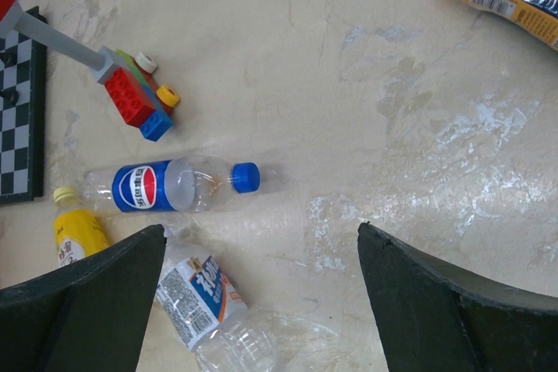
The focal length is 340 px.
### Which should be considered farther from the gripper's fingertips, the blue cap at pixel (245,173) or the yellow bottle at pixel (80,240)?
The yellow bottle.

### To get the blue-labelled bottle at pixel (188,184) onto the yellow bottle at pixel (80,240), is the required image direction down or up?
Down.

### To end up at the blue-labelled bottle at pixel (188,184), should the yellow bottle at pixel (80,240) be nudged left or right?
Right.

